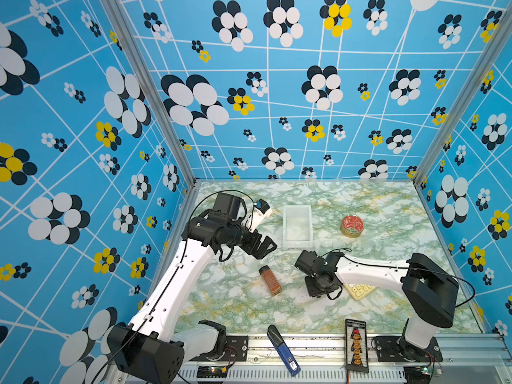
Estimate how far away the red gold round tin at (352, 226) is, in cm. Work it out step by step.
Physical size ~ 9.9 cm
Opposite edges: (343, 217), (360, 235)
Size in the image = sqrt((360 - 343)**2 + (235 - 217)**2) = 25 px
Focal length ~ 240 px
Depth = focal length * physical size / size in the image = 240 * 9.9 / 25 = 95.0 cm
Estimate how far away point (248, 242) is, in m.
0.649
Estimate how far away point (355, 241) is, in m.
1.001
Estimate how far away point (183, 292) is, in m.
0.443
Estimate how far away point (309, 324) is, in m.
0.802
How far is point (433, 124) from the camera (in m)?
1.013
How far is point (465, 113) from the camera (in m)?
0.925
